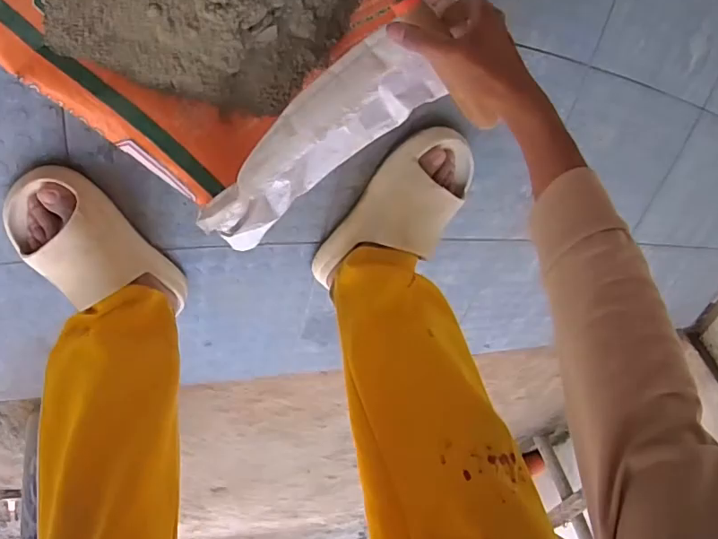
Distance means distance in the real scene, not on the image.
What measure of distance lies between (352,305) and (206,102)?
266 mm

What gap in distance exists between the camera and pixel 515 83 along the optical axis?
38.4 cm

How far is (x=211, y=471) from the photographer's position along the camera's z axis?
1.270 m

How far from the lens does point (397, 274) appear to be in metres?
0.603

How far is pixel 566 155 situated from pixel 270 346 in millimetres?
567

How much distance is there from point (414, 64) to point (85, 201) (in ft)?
1.137

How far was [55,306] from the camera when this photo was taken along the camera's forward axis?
635 millimetres

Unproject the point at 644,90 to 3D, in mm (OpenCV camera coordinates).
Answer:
(422, -263, 687)

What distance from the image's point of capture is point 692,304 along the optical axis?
4.295ft

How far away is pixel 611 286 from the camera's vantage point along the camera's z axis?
315 millimetres

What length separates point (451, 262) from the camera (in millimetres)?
818

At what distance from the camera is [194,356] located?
0.785m

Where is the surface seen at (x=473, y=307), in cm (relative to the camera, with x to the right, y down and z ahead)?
(19.8, 6.0, 93.5)

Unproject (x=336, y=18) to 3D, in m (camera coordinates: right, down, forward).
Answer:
(-0.009, -0.231, 0.472)

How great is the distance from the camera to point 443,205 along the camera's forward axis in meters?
0.628
